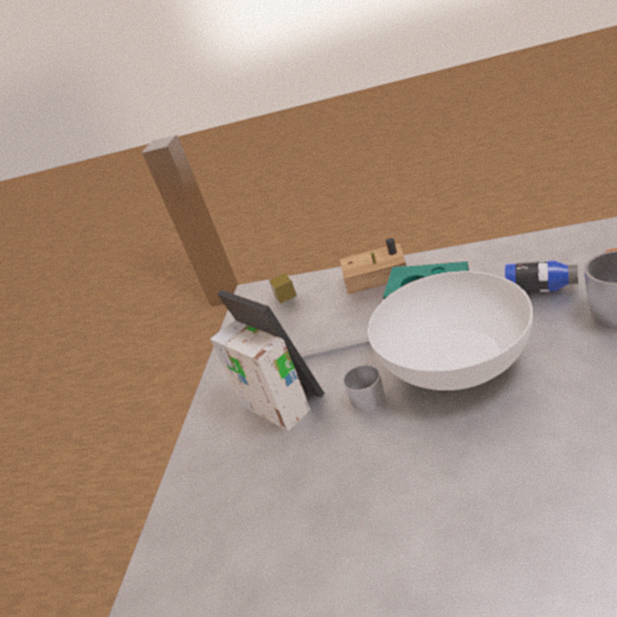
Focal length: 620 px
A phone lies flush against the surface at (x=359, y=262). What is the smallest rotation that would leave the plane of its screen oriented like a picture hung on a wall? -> 90°
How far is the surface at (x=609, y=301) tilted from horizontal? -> 87°
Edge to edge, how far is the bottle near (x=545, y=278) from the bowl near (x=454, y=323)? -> 6 cm
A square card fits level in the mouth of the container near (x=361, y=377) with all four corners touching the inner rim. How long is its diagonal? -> 5 cm
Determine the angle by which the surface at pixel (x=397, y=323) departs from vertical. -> 34°
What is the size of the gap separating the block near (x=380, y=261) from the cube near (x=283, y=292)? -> 9 cm
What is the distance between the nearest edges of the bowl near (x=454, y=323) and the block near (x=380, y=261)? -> 14 cm
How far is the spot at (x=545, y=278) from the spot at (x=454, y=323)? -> 15 cm
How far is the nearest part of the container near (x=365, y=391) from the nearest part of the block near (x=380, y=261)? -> 25 cm
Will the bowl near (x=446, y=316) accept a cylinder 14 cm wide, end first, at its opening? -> yes
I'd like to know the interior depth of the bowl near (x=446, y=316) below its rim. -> 7 cm
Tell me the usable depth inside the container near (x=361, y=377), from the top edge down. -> 4 cm
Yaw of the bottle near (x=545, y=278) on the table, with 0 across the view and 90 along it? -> 18°
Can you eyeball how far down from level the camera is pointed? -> 32°
